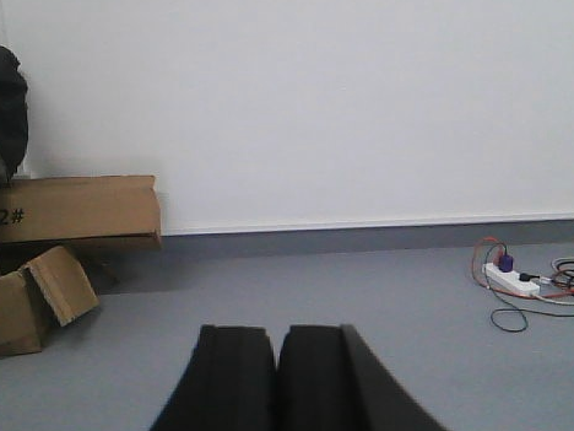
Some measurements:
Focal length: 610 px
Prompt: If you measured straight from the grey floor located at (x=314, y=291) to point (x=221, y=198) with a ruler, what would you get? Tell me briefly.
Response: 0.48 m

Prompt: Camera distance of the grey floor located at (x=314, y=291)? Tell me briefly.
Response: About 2.00 m from the camera.

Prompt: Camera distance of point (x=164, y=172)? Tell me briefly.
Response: Estimated at 2.11 m.

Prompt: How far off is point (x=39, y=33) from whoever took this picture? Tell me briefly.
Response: Close to 1.89 m.

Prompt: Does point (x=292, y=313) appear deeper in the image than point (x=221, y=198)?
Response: no

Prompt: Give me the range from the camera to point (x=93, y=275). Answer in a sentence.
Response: I'd estimate 2.09 m.

